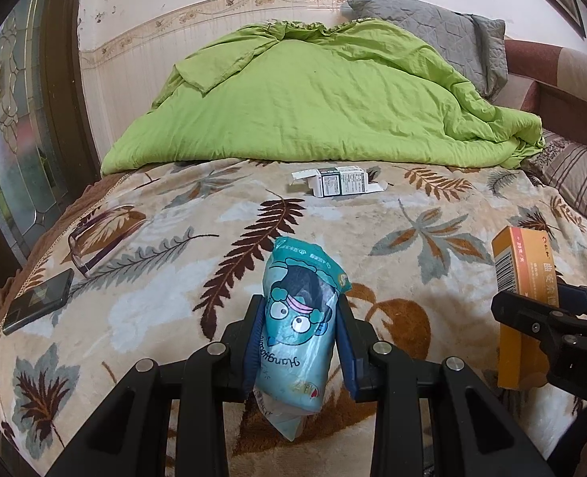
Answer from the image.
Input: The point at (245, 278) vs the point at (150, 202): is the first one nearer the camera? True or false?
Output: True.
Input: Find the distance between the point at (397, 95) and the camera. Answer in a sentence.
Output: Measured from the camera, the point at (397, 95) is 53.0 centimetres away.
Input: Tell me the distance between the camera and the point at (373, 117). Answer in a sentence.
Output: The z-distance from the camera to the point at (373, 117) is 51.4 centimetres.
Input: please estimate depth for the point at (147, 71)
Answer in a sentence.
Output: The point at (147, 71) sits 69.0 centimetres from the camera.
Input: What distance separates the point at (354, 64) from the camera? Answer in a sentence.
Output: The estimated depth of the point at (354, 64) from the camera is 56.3 centimetres.
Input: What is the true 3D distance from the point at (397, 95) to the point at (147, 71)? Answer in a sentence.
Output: The point at (397, 95) and the point at (147, 71) sit about 93.8 centimetres from each other.
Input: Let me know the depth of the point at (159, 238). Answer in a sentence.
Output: From the look of it, the point at (159, 238) is 29.3 centimetres from the camera.
